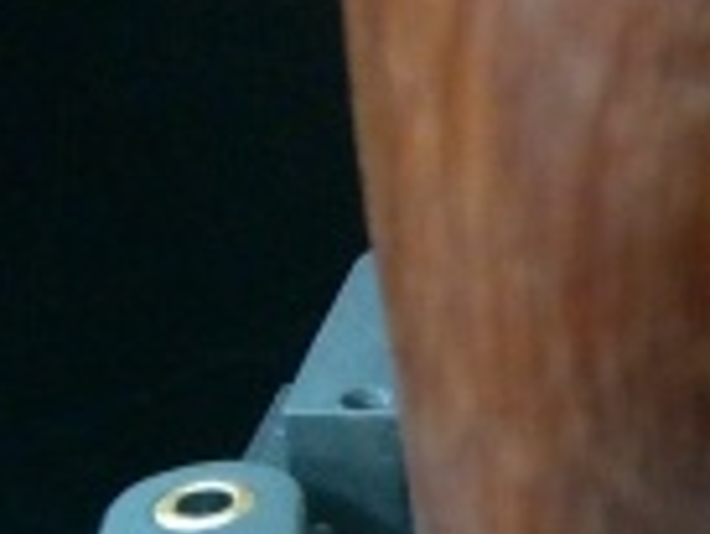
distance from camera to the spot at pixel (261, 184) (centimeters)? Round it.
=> 130 cm
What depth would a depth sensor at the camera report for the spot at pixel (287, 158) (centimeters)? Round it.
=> 130 cm
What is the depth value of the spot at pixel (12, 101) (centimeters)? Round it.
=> 116 cm
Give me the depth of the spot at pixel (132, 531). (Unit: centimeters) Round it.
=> 8 cm
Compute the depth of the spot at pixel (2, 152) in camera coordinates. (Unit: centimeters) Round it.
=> 117 cm
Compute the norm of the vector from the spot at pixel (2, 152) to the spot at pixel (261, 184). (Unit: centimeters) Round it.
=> 26 cm
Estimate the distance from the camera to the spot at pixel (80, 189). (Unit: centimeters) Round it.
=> 121 cm
